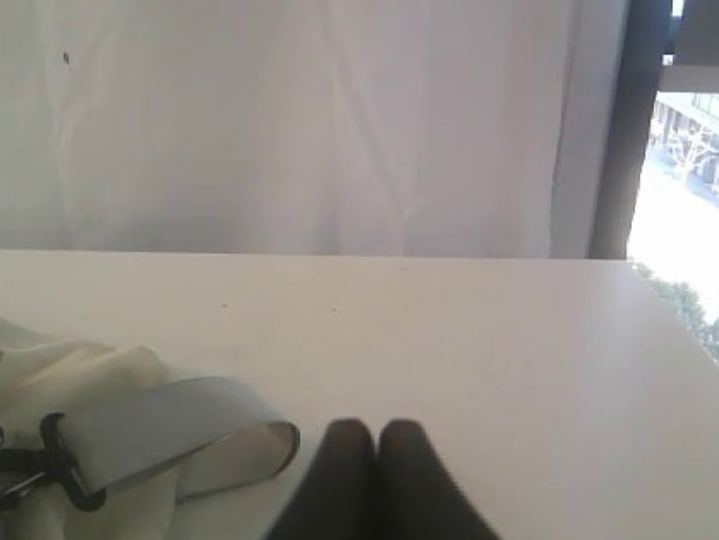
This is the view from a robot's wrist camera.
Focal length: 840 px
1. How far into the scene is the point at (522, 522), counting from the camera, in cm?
The point at (522, 522) is at a depth of 44.2 centimetres.
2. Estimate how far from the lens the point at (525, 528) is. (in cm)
The camera sees the point at (525, 528) at a depth of 43.6 centimetres.
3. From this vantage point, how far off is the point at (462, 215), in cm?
Seen from the camera, the point at (462, 215) lies at a depth of 83.3 centimetres.
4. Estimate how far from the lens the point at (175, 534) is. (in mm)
The point at (175, 534) is at a depth of 417 millimetres.
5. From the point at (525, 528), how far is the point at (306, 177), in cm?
Taking depth into account, the point at (525, 528) and the point at (306, 177) are 44.1 centimetres apart.
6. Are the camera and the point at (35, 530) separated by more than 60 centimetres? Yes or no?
no
